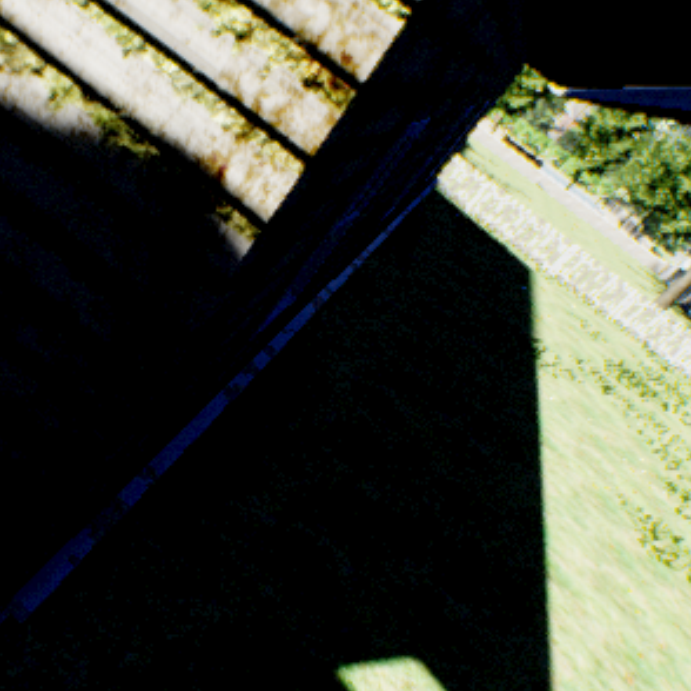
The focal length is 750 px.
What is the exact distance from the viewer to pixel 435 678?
6.72 m

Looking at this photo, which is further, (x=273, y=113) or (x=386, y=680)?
(x=386, y=680)

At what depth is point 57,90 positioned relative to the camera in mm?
2408

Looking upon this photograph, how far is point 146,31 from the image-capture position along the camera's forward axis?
2301 millimetres

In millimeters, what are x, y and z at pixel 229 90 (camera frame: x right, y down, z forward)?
(-375, -778, 2308)

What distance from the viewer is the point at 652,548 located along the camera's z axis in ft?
41.7

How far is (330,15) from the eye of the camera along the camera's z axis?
220cm

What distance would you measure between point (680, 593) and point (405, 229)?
10788mm

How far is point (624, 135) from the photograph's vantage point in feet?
180

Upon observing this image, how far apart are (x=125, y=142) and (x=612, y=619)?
30.6ft

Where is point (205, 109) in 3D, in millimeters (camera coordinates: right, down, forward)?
(-454, -735, 2339)

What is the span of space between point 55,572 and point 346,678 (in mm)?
3204

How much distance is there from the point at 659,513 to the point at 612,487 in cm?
118

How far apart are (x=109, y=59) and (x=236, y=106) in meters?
0.45

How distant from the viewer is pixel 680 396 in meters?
24.7

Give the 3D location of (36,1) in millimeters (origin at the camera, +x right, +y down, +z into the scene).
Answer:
(-1009, -1112, 2334)

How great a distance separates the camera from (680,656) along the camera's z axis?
33.7 feet

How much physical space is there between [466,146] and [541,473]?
37.0 metres

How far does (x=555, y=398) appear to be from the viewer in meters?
16.1
